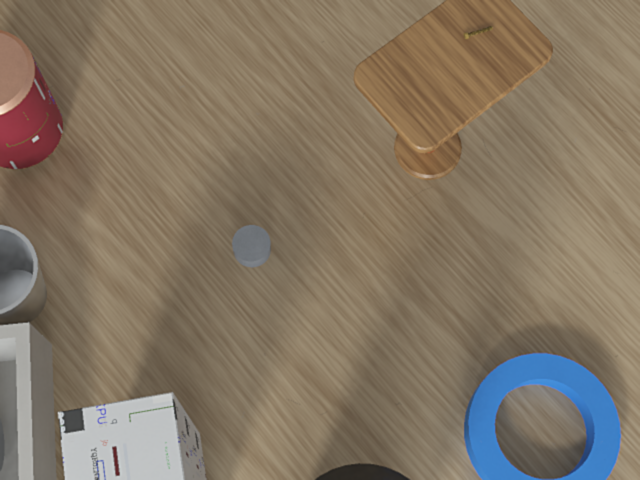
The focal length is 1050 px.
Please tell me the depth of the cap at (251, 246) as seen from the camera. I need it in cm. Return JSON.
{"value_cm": 84.5}
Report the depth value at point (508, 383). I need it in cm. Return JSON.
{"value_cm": 80.8}
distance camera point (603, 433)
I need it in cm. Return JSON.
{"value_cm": 79.8}
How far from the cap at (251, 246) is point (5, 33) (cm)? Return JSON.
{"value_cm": 24.8}
